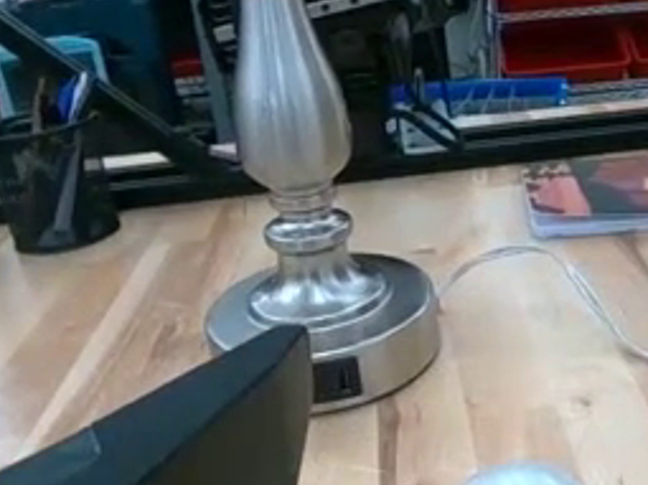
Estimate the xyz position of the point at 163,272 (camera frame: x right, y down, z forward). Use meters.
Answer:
(-0.110, 0.021, 0.624)

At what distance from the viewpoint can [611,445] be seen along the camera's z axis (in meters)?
0.35

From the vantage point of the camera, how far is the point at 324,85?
40.6 centimetres

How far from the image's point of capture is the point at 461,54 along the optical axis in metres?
3.58

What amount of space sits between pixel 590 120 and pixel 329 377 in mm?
473

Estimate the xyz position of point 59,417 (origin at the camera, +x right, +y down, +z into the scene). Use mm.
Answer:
(-134, 91, 465)

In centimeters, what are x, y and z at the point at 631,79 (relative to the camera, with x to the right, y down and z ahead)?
(130.0, -69.2, 329.3)

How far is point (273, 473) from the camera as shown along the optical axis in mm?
94

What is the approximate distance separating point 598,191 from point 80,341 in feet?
1.25

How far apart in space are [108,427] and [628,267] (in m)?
0.48

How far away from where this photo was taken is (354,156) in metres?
0.75

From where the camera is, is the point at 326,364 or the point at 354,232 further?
the point at 354,232

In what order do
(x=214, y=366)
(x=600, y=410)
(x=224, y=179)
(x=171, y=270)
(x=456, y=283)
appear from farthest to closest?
(x=224, y=179), (x=171, y=270), (x=456, y=283), (x=600, y=410), (x=214, y=366)

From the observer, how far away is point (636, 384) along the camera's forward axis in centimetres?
39.2

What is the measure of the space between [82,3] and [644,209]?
218.3 centimetres

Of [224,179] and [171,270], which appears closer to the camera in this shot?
[171,270]

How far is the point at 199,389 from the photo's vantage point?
0.09 meters

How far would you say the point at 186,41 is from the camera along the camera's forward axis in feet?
8.93

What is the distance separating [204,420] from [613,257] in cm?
49.2

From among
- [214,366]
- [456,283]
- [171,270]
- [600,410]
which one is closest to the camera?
[214,366]

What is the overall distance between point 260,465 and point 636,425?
31.9 cm

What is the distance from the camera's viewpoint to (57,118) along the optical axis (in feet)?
2.30

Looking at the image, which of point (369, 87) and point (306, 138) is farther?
point (369, 87)
